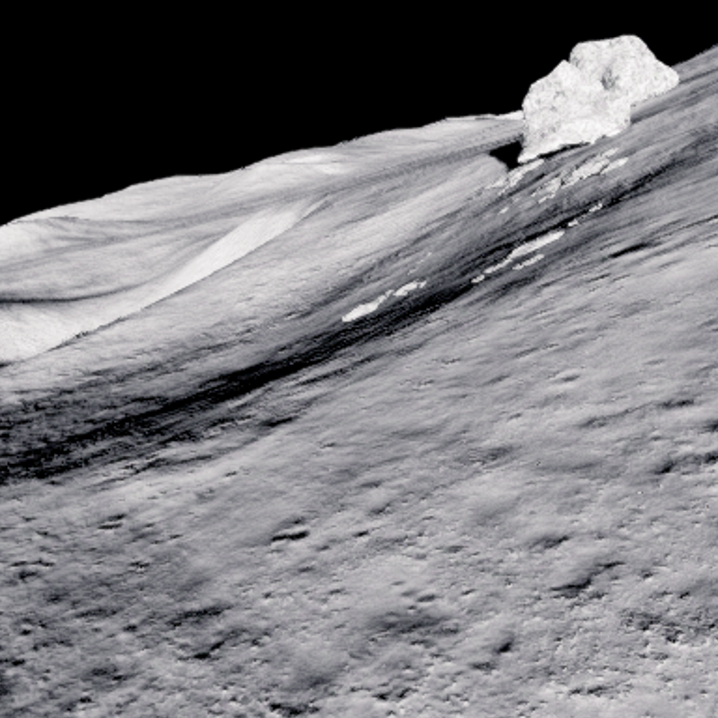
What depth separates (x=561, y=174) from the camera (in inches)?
1474

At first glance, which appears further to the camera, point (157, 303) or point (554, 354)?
point (157, 303)

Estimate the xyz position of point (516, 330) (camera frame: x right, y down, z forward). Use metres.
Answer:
(4.22, -0.78, 17.51)

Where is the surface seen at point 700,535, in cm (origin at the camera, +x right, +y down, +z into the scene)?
(458, 244, 899)

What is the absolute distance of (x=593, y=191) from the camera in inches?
1234

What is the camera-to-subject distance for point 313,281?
1915 inches

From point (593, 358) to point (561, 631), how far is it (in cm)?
753

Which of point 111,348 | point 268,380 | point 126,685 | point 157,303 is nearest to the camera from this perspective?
point 126,685

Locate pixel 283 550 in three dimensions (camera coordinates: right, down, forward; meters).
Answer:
(-1.56, 3.86, 11.82)

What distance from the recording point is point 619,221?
923 inches

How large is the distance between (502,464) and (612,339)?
4.77 meters

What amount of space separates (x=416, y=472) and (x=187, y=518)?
19.6ft

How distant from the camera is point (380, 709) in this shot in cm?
789

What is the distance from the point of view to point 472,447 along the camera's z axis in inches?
508

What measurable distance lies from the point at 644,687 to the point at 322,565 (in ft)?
17.6

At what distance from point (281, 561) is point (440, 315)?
12.8 metres

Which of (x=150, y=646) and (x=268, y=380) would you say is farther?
(x=268, y=380)

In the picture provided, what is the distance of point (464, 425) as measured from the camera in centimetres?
1386

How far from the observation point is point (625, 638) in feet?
25.8

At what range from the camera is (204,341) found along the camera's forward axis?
4456 cm

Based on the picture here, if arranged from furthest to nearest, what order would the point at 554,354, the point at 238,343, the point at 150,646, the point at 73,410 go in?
the point at 238,343, the point at 73,410, the point at 554,354, the point at 150,646

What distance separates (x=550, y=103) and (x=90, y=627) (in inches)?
1809
